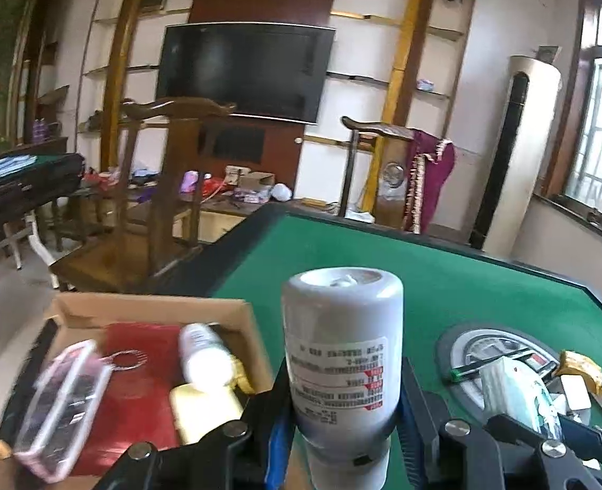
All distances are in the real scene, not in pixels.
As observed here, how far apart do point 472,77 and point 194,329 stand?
234.3 cm

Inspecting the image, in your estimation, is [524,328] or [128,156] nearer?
[524,328]

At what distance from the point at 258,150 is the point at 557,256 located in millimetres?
2116

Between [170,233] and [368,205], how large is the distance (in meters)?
1.53

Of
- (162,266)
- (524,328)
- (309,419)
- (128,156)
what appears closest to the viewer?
(309,419)

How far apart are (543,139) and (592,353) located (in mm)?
1784

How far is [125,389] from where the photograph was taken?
19.5 centimetres

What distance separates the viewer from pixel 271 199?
2264 mm

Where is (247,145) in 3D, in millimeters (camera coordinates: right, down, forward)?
(-396, -722, 2271)

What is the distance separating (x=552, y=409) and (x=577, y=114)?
2352 mm

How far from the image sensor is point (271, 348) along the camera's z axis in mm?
319

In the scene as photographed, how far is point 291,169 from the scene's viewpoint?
230.5cm

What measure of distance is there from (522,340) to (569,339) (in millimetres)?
131

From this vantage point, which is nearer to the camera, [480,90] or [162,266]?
[162,266]

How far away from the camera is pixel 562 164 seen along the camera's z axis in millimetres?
1597

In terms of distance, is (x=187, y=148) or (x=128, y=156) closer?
(x=128, y=156)

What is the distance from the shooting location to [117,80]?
210.7cm

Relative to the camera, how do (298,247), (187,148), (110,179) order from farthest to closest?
(110,179) > (187,148) > (298,247)

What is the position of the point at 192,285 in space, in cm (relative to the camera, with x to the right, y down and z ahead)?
(-14.2, 5.0, 40.3)

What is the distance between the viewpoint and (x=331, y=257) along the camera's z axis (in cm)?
55.2

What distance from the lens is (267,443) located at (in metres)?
0.07

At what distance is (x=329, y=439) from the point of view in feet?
0.25

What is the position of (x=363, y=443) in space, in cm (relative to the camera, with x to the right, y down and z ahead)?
(1.6, 5.5, 7.7)
